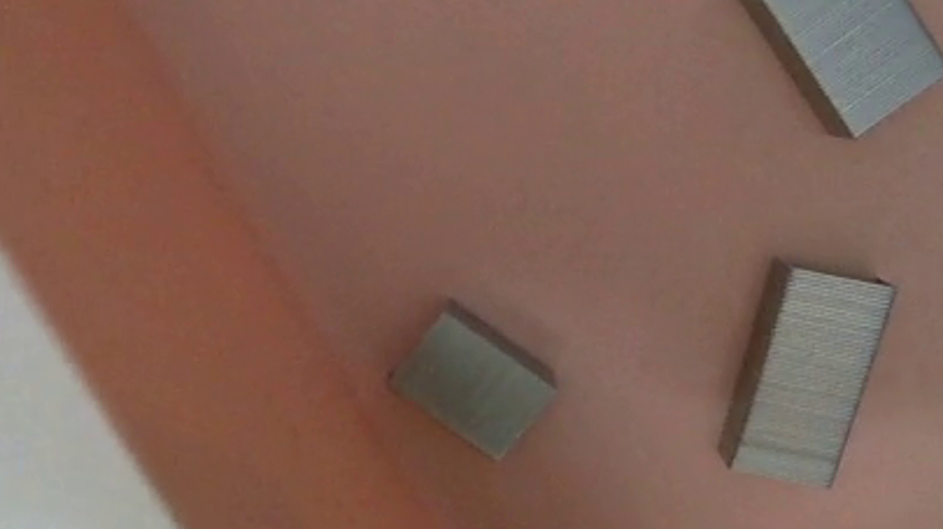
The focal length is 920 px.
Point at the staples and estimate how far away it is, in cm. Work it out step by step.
Location: (809, 371)
Edge pixels: (773, 477), (836, 275)
Apparent size = √((836 − 773)² + (477 − 275)²) = 212 px
Real size ≈ 2.6 cm
Depth = focal length × real size / apparent size = 920 × 2.6 / 212 = 11.3 cm
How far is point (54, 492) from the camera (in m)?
0.127
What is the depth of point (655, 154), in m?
0.110
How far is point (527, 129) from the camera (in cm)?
11.0
